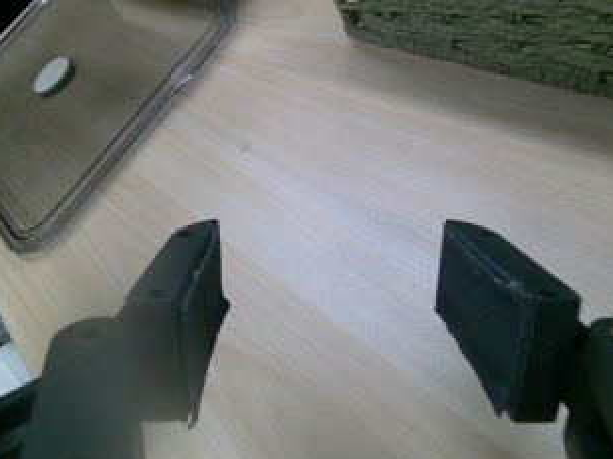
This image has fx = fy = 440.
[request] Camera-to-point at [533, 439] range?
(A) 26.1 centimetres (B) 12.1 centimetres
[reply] (B)
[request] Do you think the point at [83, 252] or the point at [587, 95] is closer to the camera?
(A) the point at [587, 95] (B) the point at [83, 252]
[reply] (A)
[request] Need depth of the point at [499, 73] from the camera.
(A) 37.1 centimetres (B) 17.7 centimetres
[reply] (B)
